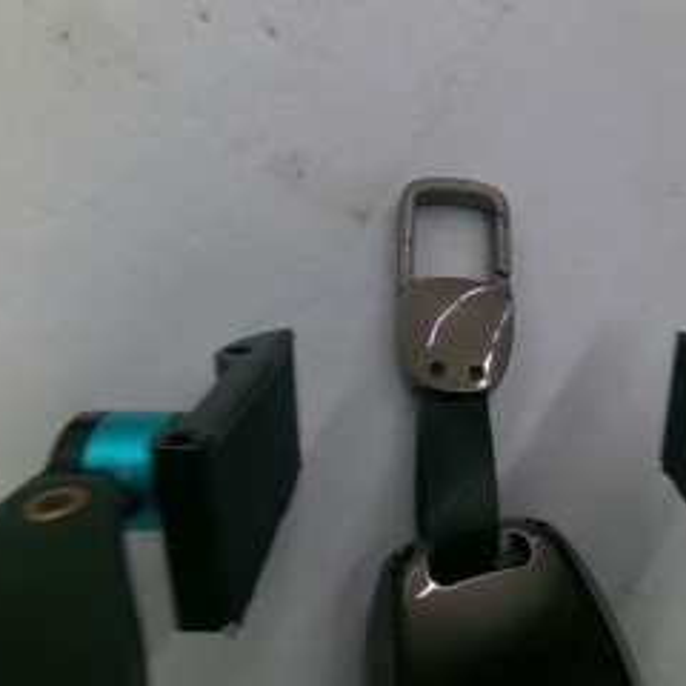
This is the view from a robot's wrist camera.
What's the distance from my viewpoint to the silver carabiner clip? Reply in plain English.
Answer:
Along the camera's viewing axis, the silver carabiner clip is 11.1 centimetres out.
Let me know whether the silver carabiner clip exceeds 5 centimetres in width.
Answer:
No.
